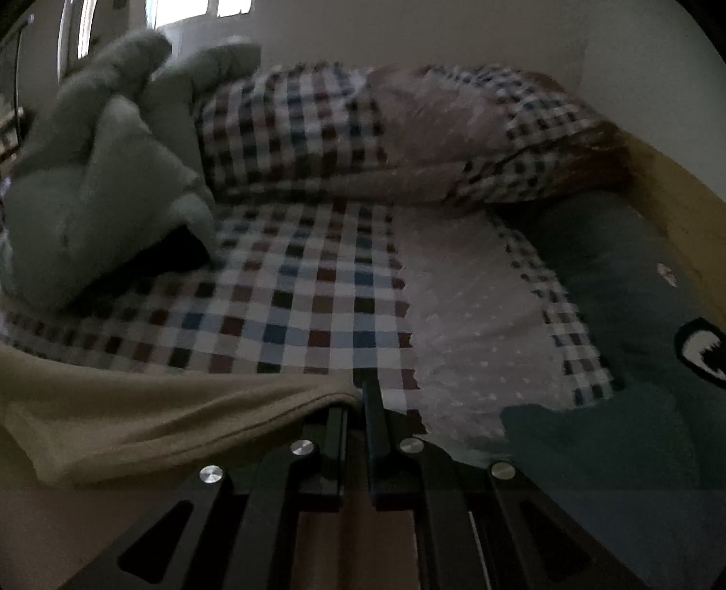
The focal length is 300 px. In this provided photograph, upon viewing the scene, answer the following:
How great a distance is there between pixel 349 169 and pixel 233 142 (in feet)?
0.697

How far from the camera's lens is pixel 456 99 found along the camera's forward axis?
1.501ft

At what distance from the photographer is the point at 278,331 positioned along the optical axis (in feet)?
1.037

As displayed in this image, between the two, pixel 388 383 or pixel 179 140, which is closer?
pixel 388 383

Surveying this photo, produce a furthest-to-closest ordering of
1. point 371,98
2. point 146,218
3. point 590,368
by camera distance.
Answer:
point 371,98 → point 590,368 → point 146,218

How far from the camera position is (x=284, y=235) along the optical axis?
0.435 m

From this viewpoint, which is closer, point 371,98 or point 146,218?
point 146,218

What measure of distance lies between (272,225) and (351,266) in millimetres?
150

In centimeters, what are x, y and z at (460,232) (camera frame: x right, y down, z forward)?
(19.0, -12.3, 54.9)

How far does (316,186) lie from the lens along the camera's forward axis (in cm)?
49.4

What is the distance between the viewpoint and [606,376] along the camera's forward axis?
0.333 meters

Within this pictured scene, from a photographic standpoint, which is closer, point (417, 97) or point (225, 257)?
point (225, 257)

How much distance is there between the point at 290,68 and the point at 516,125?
0.483m

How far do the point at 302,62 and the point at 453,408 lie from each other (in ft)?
3.273

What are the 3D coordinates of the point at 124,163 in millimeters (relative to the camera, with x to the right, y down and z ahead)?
(-273, -158, 237)

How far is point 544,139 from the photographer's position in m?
0.453

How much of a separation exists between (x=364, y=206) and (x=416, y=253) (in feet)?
0.500

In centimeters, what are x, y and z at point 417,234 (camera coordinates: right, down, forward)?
(9.6, -10.6, 50.9)

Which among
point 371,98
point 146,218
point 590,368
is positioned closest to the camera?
point 146,218

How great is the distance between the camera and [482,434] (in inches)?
9.92

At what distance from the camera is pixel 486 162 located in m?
0.492

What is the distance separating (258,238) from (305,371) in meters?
0.231

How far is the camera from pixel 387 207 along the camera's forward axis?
1.816ft
